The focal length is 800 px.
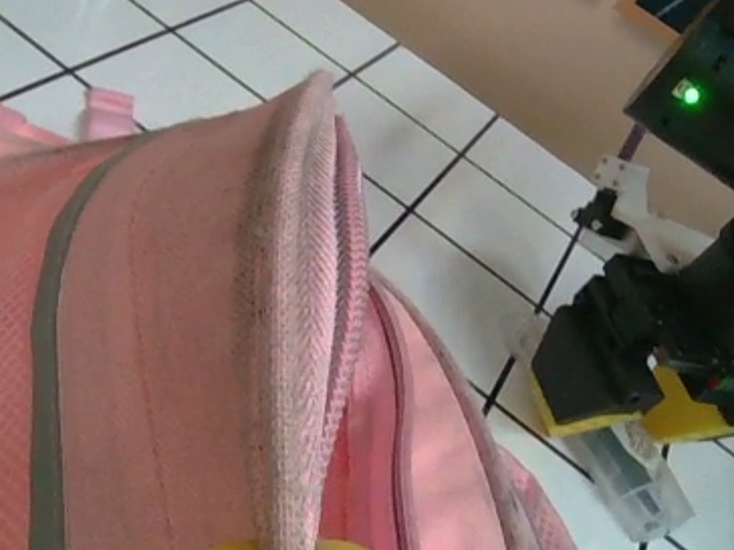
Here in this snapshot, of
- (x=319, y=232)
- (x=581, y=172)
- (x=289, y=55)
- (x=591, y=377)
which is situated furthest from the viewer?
(x=581, y=172)

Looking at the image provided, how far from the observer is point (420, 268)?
1.571 feet

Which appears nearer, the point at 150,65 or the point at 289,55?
the point at 150,65

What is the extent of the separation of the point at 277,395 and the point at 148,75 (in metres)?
0.427

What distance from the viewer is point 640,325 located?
0.374 meters

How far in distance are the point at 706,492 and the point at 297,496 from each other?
43.9cm

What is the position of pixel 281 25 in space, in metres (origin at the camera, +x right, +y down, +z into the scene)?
(-0.065, -0.188, 0.602)

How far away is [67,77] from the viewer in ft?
1.447

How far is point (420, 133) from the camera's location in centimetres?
58.8

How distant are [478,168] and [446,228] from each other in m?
0.091

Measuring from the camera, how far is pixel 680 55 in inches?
12.83

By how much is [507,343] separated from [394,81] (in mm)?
251

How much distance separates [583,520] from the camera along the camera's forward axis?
1.327 feet

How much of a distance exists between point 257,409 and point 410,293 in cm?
36.7

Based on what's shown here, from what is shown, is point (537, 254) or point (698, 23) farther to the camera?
point (537, 254)

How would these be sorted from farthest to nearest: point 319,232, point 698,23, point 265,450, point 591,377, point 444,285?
point 444,285 > point 591,377 > point 698,23 > point 319,232 > point 265,450

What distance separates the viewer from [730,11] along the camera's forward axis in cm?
31.6

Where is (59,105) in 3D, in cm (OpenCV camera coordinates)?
(-16.8, -9.3, 42.2)

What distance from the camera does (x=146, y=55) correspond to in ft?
1.618

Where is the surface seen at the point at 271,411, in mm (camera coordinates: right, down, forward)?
(-11, 16, 93)

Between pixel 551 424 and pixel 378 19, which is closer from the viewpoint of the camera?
pixel 551 424

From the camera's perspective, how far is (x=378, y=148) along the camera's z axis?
548mm

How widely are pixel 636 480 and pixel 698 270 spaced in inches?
4.74
